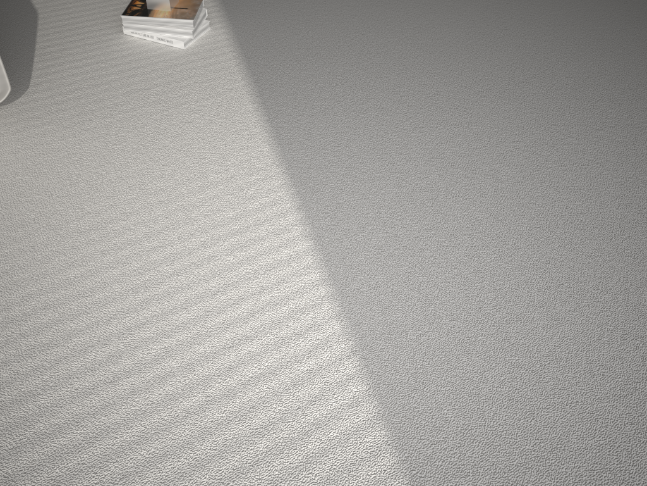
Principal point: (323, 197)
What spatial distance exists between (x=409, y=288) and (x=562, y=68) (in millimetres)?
1258

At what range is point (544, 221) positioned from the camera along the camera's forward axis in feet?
4.85

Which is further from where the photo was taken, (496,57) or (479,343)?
(496,57)

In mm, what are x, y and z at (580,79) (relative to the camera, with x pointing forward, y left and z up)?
(2034, -938, 432)

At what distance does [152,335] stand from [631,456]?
96cm

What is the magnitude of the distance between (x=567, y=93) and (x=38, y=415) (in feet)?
6.00

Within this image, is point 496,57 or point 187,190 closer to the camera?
point 187,190

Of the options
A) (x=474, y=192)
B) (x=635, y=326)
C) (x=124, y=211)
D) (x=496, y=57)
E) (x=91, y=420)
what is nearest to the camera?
(x=91, y=420)

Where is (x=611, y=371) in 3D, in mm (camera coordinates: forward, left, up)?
(1161, -598, -359)

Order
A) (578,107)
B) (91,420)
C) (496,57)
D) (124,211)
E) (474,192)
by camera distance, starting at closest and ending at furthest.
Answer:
(91,420)
(124,211)
(474,192)
(578,107)
(496,57)

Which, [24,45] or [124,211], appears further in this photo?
[24,45]

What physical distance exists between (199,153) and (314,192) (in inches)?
14.3

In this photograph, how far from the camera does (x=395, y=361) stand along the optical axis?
45.4 inches

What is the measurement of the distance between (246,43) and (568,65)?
1221 mm

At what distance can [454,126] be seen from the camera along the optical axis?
178 cm

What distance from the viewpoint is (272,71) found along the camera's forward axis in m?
1.97

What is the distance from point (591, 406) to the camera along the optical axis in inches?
43.4

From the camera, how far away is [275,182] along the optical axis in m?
1.54

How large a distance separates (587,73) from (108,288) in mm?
1797

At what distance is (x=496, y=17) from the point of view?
238cm

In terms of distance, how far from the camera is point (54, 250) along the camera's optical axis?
1.32 m

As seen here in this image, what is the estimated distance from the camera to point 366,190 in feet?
5.04

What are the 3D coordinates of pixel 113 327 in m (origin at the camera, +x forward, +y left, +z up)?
(1.18, 0.44, -0.27)
